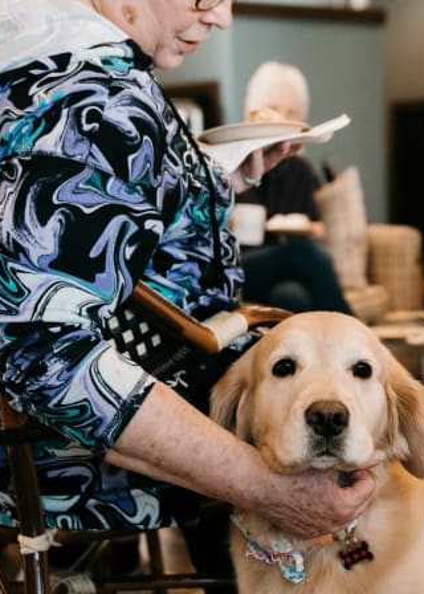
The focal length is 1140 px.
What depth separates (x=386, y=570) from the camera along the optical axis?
1402 millimetres

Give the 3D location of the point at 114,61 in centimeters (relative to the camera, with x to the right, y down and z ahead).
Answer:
(-11, -28, 132)

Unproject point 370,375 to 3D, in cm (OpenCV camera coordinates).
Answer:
(19, 10, 138)

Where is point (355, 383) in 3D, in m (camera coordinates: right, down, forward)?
(0.17, 0.10, 1.36)

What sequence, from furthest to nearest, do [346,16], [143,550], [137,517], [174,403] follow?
[346,16], [143,550], [137,517], [174,403]

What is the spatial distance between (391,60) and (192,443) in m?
9.92

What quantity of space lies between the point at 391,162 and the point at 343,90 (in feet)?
10.4

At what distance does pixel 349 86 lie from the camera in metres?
7.64

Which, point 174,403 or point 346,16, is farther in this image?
point 346,16

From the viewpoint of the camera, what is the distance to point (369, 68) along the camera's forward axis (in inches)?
304

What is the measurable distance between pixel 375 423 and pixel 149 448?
0.30 meters

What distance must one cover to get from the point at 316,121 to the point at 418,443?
20.3 ft

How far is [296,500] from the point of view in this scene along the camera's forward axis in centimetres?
129

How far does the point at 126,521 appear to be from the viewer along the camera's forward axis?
1481 mm

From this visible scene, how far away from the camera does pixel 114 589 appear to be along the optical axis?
1.76 meters

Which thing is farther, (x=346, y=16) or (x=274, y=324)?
(x=346, y=16)

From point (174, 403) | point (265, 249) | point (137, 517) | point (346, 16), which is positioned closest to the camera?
point (174, 403)

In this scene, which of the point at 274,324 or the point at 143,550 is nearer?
the point at 274,324

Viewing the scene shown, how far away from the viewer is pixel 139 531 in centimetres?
151

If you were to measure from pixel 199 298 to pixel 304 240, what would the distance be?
2.76 metres

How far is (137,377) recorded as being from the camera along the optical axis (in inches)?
48.3

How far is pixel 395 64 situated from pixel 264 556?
9.72 metres

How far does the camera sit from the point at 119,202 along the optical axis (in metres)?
1.25
